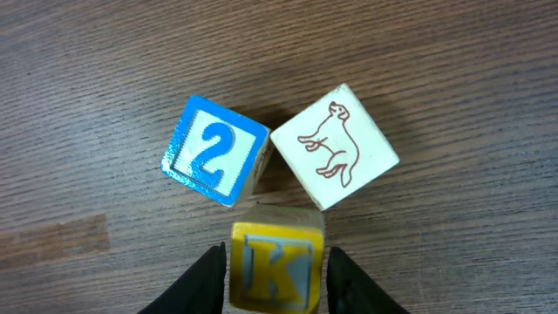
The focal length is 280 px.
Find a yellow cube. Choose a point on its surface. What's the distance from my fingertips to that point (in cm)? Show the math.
Where the fingertips would meet: pixel (275, 260), depth ≈ 9.5 cm
Yellow cube: pixel (277, 232), depth ≈ 8.7 cm
Ahead = object depth - fingertip depth = 8.7 - 9.5 = -0.8 cm
Right of the fingertips ≈ 0.1 cm
Down from the fingertips ≈ -1.1 cm
Straight-line distance = sqrt(ahead^2 + right^2 + down^2) = sqrt((-0.8)^2 + 0.1^2 + (-1.1)^2) = 1.4 cm
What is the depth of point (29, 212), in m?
0.138
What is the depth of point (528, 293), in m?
0.107
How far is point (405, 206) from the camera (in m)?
0.113
